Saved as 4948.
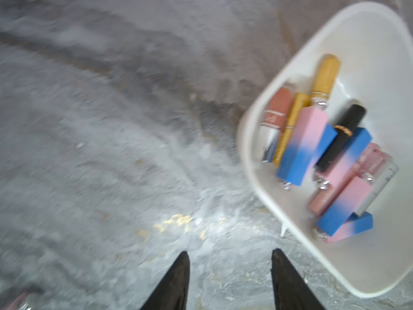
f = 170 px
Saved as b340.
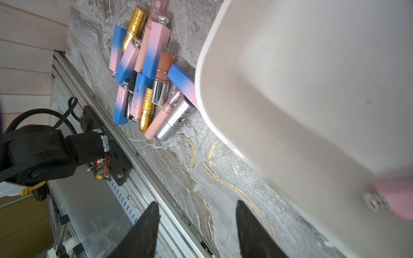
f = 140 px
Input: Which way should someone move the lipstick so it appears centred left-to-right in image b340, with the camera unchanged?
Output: right
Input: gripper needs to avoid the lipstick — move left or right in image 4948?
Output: left
